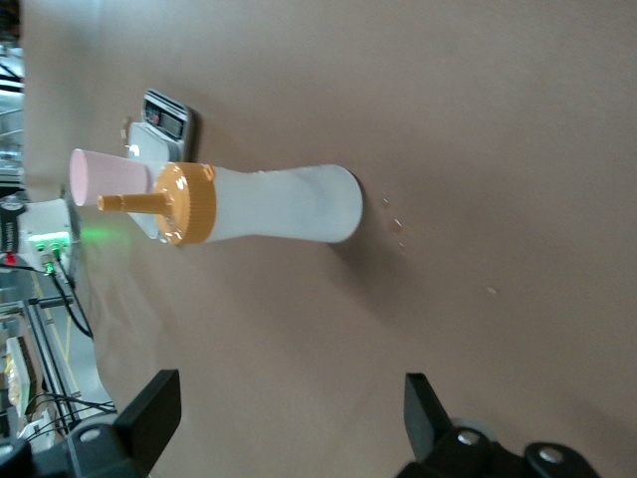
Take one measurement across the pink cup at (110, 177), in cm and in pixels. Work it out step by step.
Real size ≈ 10.6 cm
Opposite edges: (70, 177), (149, 177)
Apparent size = 149 − 70 = 79 px
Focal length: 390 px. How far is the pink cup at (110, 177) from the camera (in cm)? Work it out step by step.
Distance from the camera = focal length × real size ÷ apparent size = 390 × 10.6 ÷ 79 = 52.3 cm
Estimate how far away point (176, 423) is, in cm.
14.5
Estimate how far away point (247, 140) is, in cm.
44.7
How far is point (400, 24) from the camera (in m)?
0.298
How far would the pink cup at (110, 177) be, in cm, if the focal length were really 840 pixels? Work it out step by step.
Distance from the camera = focal length × real size ÷ apparent size = 840 × 10.6 ÷ 79 = 112.7 cm
